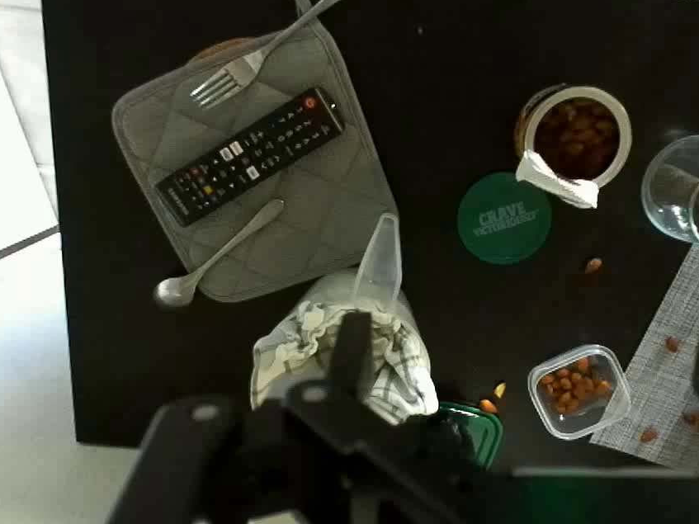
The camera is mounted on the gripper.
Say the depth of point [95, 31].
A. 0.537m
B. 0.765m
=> A. 0.537m
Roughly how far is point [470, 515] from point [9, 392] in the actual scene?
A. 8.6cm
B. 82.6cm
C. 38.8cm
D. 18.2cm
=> B. 82.6cm
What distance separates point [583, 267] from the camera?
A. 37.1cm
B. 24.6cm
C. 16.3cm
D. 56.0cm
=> D. 56.0cm
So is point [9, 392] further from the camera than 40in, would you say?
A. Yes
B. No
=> B. No
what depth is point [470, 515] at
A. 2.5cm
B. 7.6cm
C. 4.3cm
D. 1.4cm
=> B. 7.6cm
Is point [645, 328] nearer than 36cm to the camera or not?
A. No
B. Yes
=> A. No
